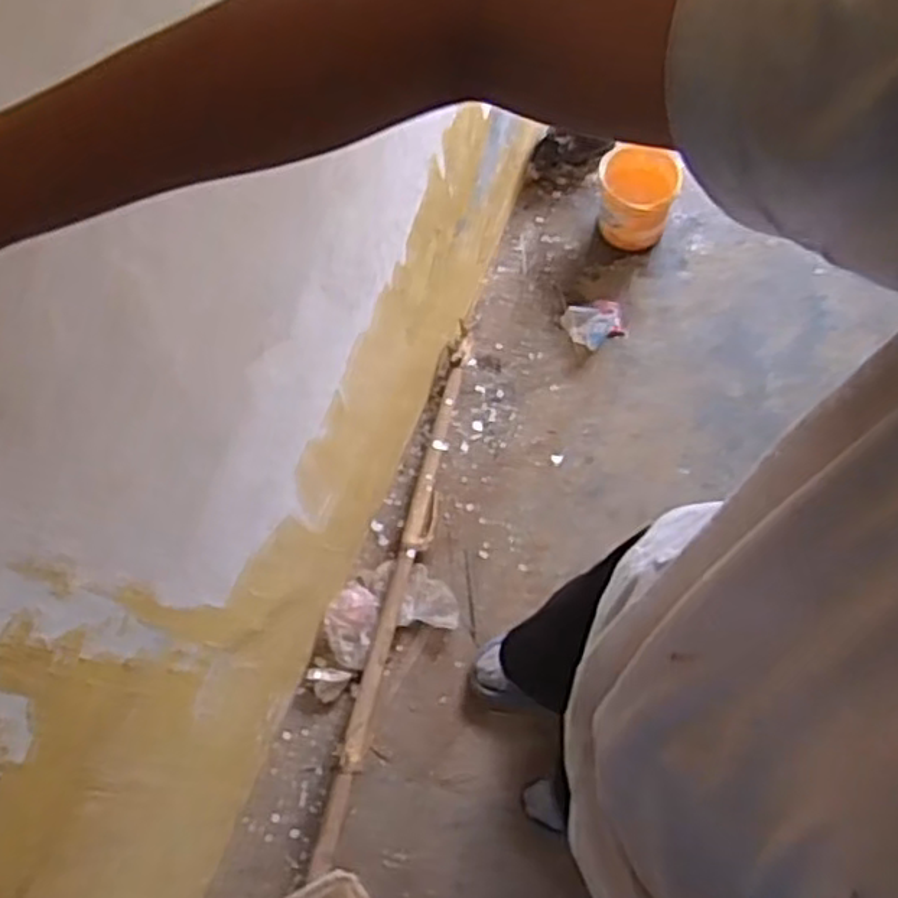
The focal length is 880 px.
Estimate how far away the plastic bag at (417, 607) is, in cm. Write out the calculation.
Opposite edges: (324, 636), (447, 584)
Physical size ~ 24.2 cm
Size in the image = sqrt((447 - 324)**2 + (636 - 584)**2) = 134 px
Distance = focal length * physical size / size in the image = 880 * 24.2 / 134 = 158.9 cm
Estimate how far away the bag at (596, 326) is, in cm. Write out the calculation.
Opposite edges: (560, 325), (623, 325)
Physical size ~ 13.3 cm
Size in the image = 623 - 560 = 63 px
Distance = focal length * physical size / size in the image = 880 * 13.3 / 63 = 185.8 cm
